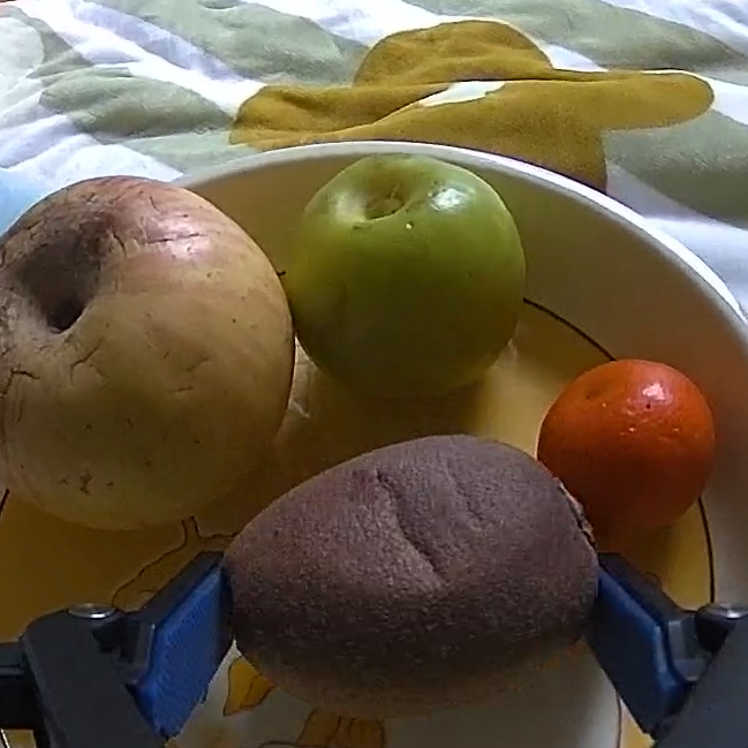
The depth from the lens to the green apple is 17 centimeters.
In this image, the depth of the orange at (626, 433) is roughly 16 centimeters.
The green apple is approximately 5 centimeters in width.
